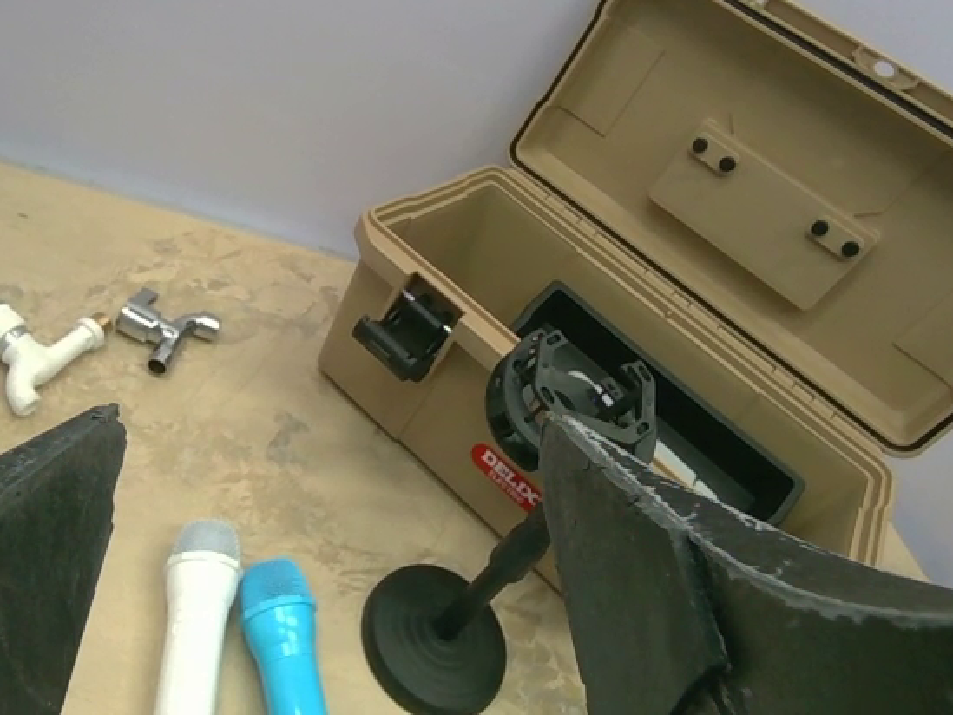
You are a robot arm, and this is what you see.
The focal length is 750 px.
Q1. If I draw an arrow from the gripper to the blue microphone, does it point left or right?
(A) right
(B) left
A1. B

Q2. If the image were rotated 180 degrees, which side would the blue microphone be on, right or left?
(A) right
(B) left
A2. A

